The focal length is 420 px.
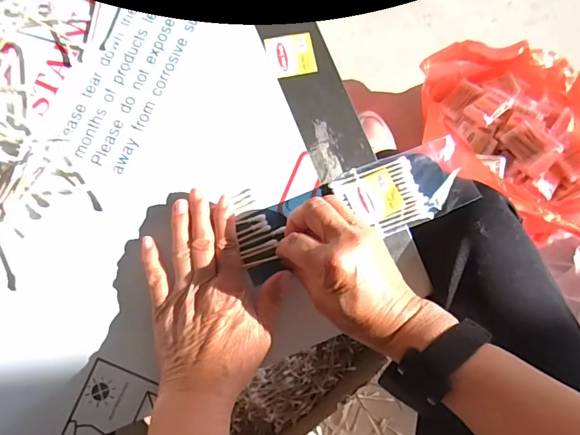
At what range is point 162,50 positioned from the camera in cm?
39.0

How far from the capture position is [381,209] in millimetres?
372

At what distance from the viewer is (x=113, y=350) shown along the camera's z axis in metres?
0.352

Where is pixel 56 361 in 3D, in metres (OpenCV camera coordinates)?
(-0.193, 0.119, 0.347)

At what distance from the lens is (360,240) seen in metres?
0.305

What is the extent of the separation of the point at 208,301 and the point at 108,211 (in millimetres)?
125

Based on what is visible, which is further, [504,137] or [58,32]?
[504,137]

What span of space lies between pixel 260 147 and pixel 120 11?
18.2 cm

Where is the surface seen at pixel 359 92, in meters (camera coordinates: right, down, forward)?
(0.144, -0.261, 0.874)

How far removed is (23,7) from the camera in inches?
14.80

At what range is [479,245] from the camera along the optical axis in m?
0.349

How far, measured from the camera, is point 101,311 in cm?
35.5

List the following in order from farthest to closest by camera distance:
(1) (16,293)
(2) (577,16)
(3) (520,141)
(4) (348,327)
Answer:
(2) (577,16) → (3) (520,141) → (1) (16,293) → (4) (348,327)

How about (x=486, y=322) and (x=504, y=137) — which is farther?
(x=504, y=137)

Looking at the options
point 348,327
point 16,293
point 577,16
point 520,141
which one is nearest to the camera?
point 348,327

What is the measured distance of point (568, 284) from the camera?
2.254 feet

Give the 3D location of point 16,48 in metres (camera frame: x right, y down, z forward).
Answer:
(-0.245, -0.152, 0.376)

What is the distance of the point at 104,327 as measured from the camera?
13.92 inches

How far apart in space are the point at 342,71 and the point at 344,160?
1.847ft

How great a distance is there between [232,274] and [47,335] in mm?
164

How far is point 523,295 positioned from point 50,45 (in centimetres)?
46.2

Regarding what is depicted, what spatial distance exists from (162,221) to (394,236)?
20.7 centimetres

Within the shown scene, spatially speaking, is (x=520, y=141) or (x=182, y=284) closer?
(x=182, y=284)
